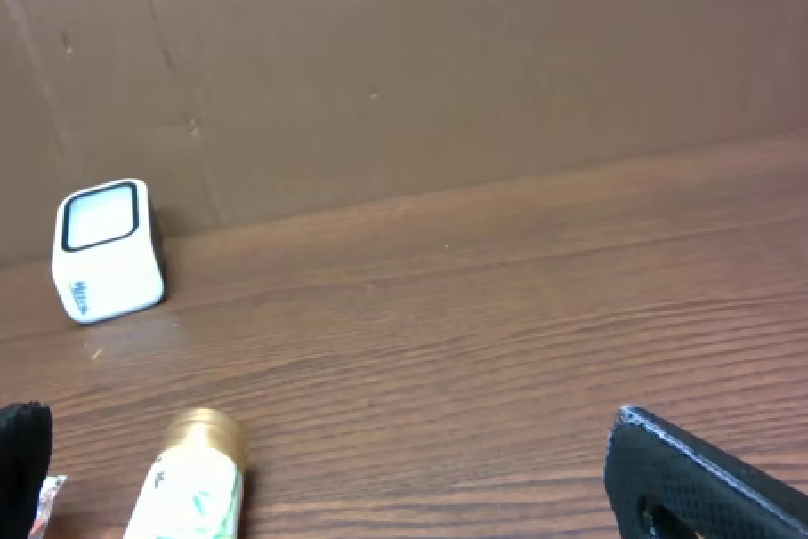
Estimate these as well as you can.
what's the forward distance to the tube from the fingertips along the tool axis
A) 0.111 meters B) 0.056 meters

A

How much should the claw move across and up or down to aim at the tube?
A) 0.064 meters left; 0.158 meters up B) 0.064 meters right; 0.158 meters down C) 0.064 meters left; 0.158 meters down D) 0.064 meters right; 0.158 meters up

C

